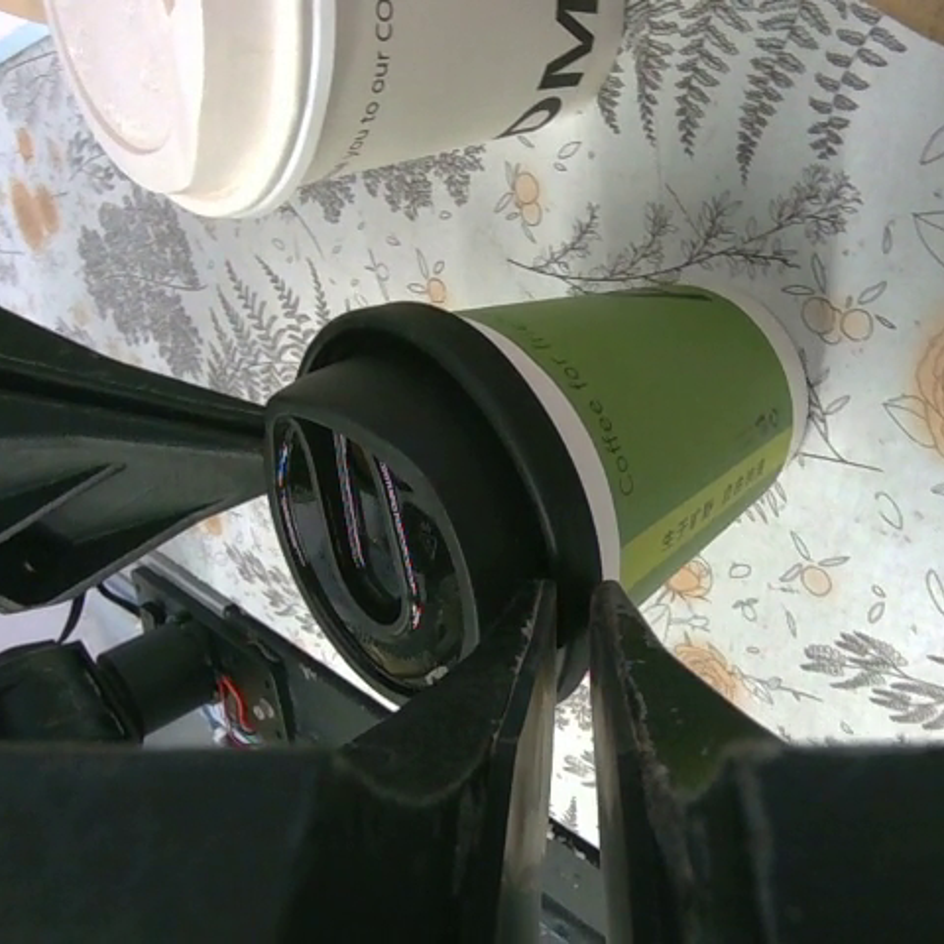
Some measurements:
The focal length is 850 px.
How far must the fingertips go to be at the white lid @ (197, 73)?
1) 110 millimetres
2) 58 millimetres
1
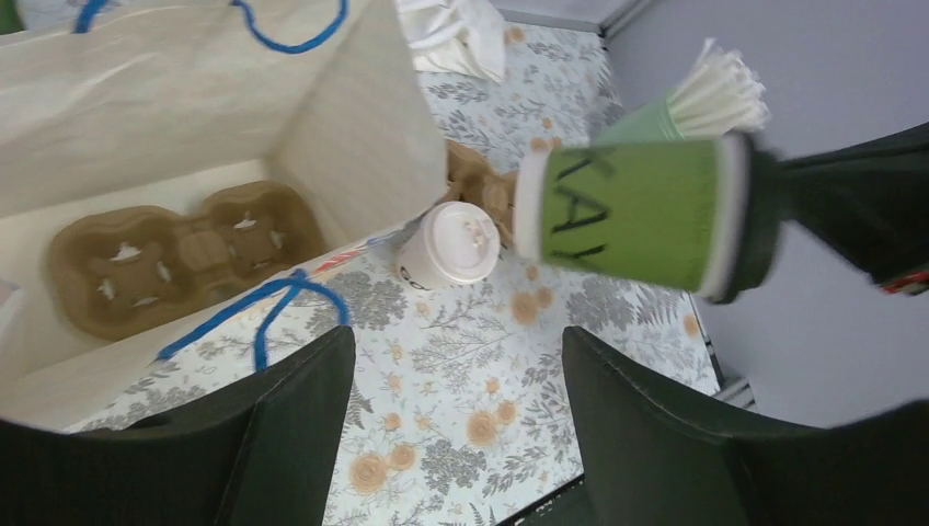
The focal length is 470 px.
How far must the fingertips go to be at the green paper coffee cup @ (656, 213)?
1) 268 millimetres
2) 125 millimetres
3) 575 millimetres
2
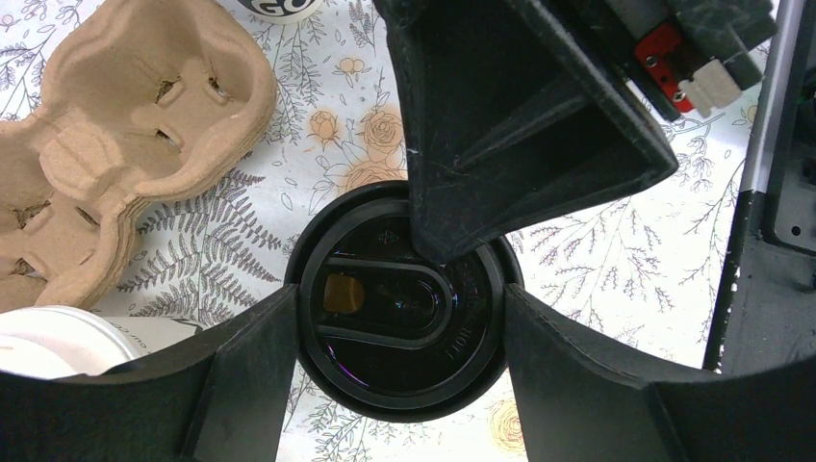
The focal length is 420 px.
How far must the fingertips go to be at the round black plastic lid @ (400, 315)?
11 millimetres
